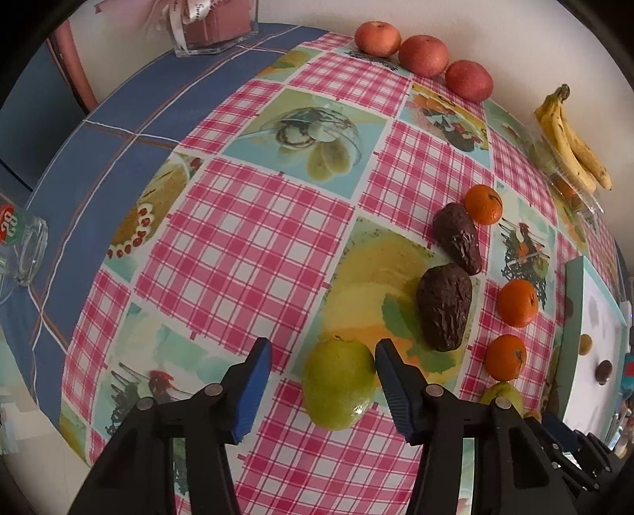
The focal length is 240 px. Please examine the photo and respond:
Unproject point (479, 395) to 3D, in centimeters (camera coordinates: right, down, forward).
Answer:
(12.4, 9.1, 14.5)

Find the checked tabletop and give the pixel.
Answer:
[246, 237]

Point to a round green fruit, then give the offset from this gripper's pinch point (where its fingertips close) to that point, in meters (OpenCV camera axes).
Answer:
(339, 382), offset (0.009, 0.013, -0.025)

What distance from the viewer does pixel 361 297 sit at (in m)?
0.155

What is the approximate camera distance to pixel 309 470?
12.1 centimetres

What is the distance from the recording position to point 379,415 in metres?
0.136

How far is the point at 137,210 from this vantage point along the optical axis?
15.4cm

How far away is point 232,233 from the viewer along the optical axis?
0.157m

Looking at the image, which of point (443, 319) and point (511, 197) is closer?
point (443, 319)

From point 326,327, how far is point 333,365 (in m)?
0.042

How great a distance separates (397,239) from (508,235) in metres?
0.132

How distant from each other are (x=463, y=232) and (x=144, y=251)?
0.230 m

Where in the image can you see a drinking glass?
[23,246]

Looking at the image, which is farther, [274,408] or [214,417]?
[274,408]

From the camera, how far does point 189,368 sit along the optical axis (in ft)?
0.431

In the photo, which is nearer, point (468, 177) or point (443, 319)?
point (443, 319)

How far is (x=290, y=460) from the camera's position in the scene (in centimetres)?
12.2

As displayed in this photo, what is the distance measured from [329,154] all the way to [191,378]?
0.195 metres

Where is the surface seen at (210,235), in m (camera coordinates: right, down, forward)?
(-0.077, -0.030, 0.154)

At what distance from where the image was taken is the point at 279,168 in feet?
0.567
